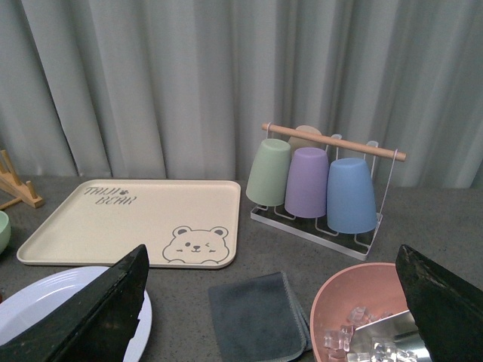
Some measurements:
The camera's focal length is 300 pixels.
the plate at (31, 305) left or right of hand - left
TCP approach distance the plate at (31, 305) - 7.6 inches
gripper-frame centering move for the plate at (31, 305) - 11.7 inches to the left, then 10.9 inches down
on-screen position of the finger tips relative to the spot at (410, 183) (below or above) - below
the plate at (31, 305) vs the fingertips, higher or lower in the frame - lower
